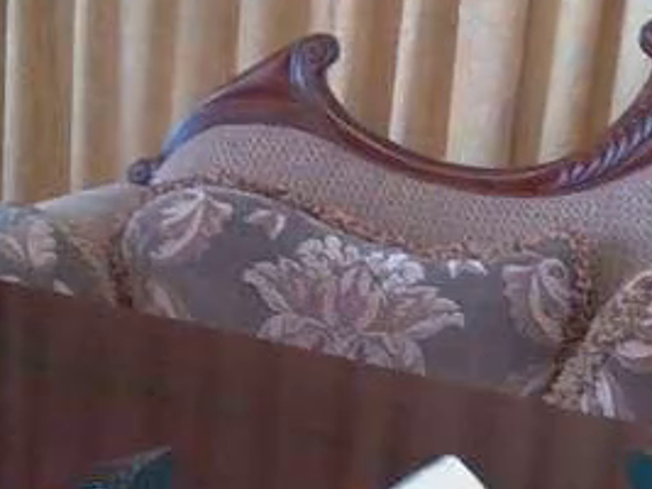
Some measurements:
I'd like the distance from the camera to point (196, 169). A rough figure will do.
65in
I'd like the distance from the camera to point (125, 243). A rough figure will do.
57in
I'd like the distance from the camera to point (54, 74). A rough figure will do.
97in
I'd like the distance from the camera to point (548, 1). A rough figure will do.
77in
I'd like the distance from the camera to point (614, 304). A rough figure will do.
49in
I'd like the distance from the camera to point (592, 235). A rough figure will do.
57in
